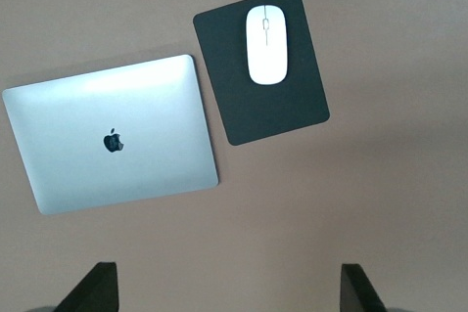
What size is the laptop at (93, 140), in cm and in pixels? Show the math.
Physical span ≈ 30.3 cm
Opposite edges: (22, 155), (204, 119)
Span in pixels = √((204 − 22)² + (155 − 119)²) = 186 px
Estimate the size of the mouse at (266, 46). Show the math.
Physical span ≈ 11.3 cm
Opposite edges: (264, 5), (268, 84)
Span in pixels = √((268 − 264)² + (84 − 5)²) = 79 px
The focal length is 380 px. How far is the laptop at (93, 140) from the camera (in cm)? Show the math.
Distance from the camera = focal length × physical span / span in pixels = 380 × 30.3 / 186 = 61.9 cm
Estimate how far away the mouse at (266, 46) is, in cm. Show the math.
Distance from the camera = focal length × physical span / span in pixels = 380 × 11.3 / 79 = 54.4 cm
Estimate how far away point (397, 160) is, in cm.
61.3
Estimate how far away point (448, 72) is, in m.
0.583
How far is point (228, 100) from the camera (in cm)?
59.3
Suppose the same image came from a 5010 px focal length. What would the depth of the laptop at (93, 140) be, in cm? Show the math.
Distance from the camera = focal length × physical span / span in pixels = 5010 × 30.3 / 186 = 816.1 cm
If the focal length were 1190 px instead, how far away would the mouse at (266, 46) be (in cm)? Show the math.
Distance from the camera = focal length × physical span / span in pixels = 1190 × 11.3 / 79 = 170.2 cm
